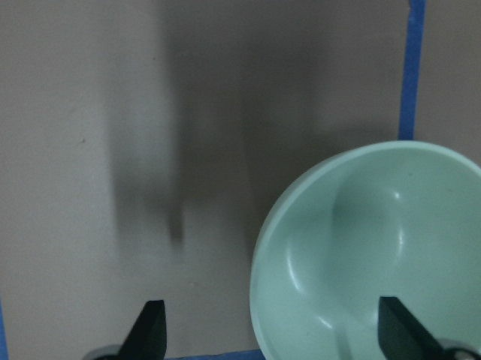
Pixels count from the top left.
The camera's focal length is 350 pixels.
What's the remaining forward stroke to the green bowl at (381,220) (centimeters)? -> 6
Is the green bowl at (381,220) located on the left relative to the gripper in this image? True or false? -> False
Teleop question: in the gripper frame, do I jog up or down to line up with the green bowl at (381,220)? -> up
